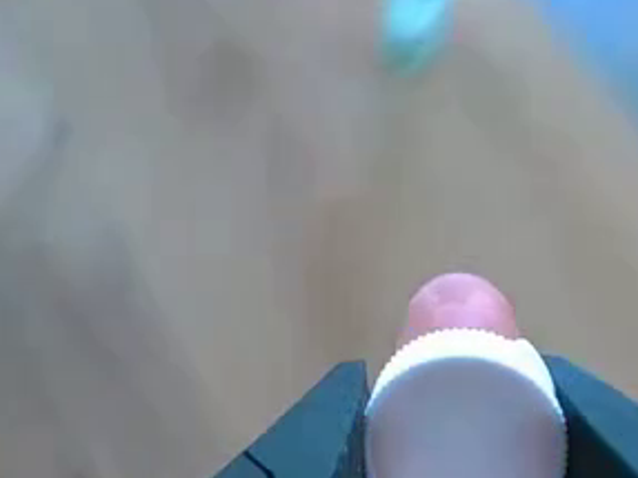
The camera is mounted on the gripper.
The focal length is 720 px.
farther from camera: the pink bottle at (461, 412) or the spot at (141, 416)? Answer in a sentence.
Out of the pink bottle at (461, 412) and the spot at (141, 416), the one further from the camera is the spot at (141, 416).
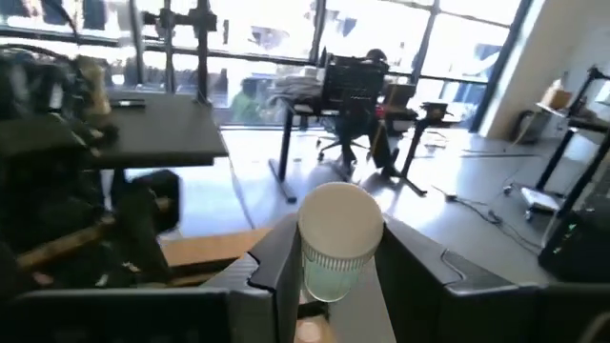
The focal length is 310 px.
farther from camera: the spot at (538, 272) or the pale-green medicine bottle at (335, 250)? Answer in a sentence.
Out of the spot at (538, 272) and the pale-green medicine bottle at (335, 250), the one further from the camera is the spot at (538, 272).
